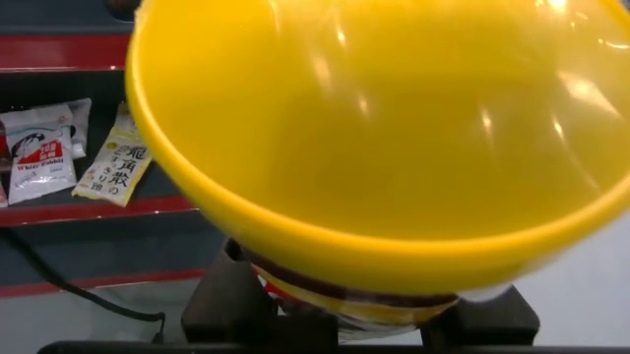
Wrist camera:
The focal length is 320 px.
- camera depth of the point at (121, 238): 109 cm.
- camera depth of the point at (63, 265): 104 cm.
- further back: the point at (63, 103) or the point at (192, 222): The point at (192, 222).
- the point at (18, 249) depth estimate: 105 cm.
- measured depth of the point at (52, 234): 108 cm.
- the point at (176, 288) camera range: 116 cm.
